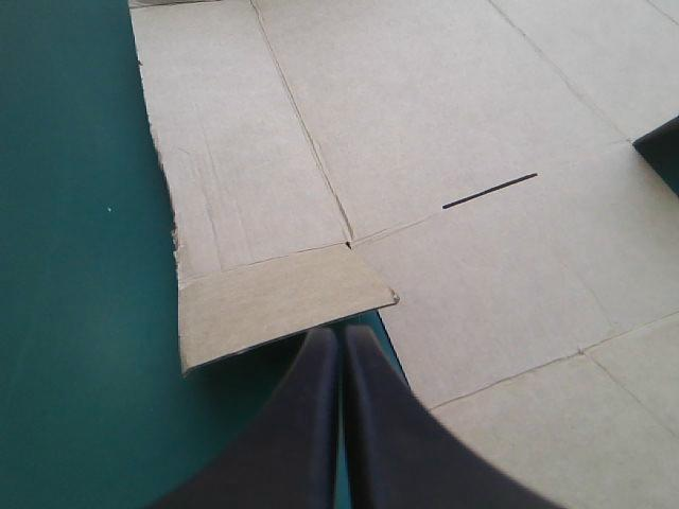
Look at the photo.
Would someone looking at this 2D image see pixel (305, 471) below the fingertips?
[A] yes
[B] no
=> A
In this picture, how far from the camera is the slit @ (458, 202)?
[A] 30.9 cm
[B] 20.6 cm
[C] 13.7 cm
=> A
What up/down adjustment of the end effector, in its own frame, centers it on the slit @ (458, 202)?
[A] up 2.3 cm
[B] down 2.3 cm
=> B
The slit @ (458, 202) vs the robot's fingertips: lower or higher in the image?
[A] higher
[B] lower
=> A
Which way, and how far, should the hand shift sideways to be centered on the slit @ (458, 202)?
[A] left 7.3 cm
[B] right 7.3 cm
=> B
